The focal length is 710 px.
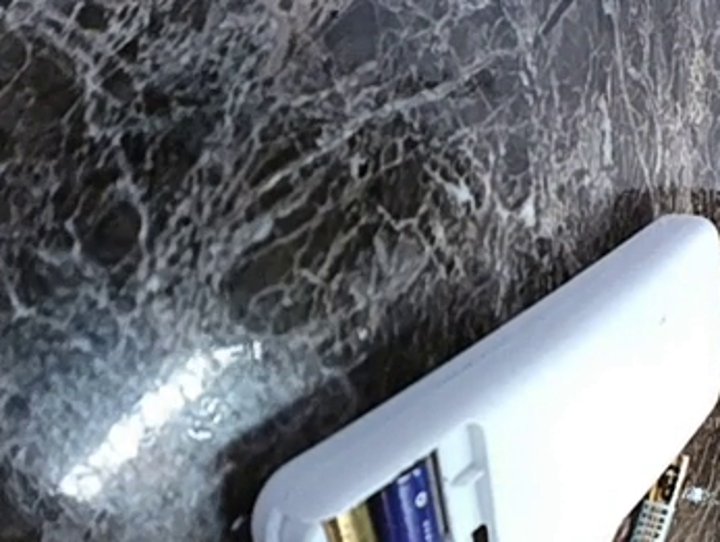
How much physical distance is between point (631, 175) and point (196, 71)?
11.9 cm

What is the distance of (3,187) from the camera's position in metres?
0.069

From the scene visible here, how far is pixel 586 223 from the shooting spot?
0.496 feet

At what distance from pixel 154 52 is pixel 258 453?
0.054m

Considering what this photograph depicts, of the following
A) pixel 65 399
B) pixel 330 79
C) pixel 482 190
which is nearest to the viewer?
pixel 65 399

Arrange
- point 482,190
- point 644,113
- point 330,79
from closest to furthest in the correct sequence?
point 330,79 < point 482,190 < point 644,113

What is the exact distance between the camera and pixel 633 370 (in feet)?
0.432

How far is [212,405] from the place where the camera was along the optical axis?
0.294ft

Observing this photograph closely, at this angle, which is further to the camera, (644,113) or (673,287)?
(644,113)

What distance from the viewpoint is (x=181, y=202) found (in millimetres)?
84

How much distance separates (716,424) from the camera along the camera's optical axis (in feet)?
0.773

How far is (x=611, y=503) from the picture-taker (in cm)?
13.3

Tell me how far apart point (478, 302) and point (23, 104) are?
0.084 m

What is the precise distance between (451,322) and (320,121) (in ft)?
0.142

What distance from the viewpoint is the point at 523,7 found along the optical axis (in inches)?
5.14

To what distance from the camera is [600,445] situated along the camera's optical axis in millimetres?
126

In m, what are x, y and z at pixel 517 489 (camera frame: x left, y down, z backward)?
(-0.026, 0.035, -0.110)

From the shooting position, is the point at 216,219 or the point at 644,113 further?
the point at 644,113

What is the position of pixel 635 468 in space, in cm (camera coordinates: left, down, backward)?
(-5.8, 4.1, -13.8)

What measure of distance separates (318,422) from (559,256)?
68 mm

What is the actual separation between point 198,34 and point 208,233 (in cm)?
2.5

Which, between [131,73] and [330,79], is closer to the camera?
[131,73]

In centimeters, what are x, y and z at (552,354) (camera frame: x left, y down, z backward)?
(-3.2, 1.4, -11.4)
